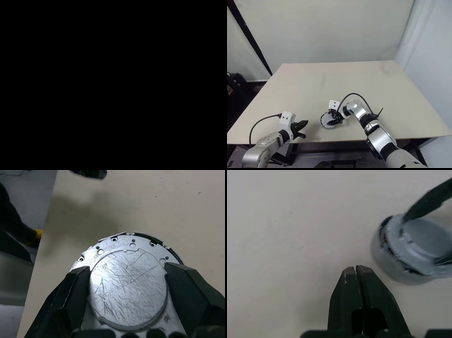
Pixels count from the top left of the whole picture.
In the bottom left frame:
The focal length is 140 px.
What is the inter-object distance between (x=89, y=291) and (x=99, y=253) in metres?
0.029

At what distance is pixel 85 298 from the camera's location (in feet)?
0.293

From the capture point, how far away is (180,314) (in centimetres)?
8.0

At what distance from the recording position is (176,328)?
0.265ft

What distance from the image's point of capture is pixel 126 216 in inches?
6.78

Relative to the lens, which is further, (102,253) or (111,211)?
(111,211)

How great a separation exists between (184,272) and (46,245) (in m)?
0.141

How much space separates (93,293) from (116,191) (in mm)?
154

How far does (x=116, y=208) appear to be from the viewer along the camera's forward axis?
0.179 m

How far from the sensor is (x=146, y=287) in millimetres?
91

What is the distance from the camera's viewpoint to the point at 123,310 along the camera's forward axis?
8.5 centimetres

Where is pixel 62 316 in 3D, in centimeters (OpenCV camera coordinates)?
(-2.2, 2.8, 6.2)

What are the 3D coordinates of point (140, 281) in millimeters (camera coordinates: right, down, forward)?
(20, 18, 93)

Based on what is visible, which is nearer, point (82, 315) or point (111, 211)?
point (82, 315)

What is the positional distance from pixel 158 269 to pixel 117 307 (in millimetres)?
38

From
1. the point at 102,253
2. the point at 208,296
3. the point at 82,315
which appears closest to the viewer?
the point at 208,296

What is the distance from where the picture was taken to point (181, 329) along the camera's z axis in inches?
3.15
